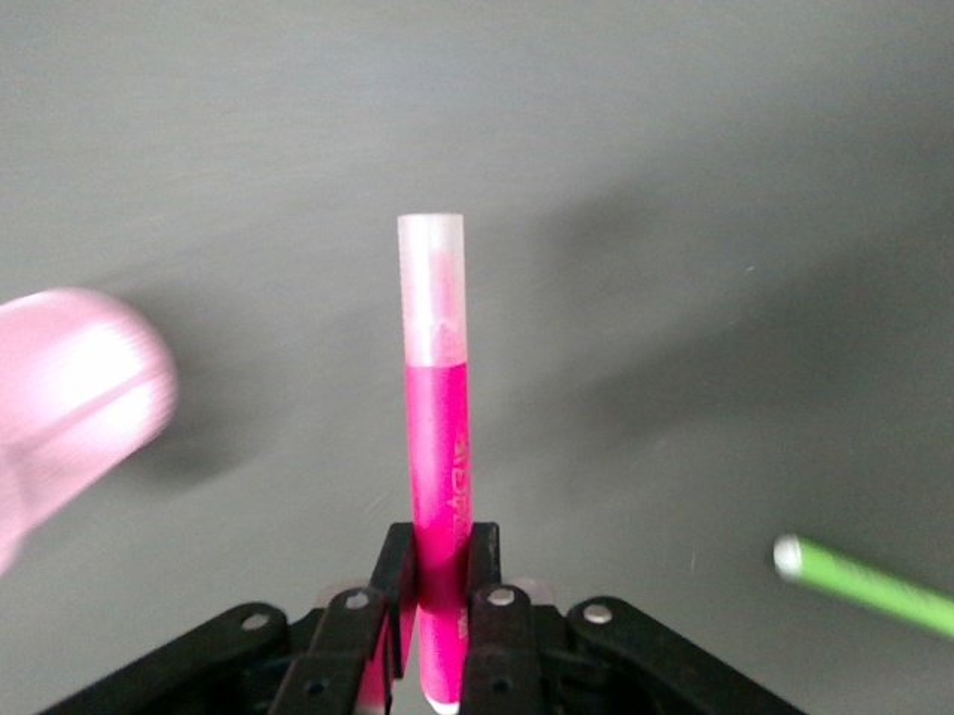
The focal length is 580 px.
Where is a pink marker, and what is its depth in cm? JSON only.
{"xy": [438, 432], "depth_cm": 13.5}
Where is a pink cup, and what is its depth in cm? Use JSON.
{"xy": [67, 402], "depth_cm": 20.8}
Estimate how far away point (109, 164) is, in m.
0.230
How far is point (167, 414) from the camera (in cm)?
26.6
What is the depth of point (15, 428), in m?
0.184
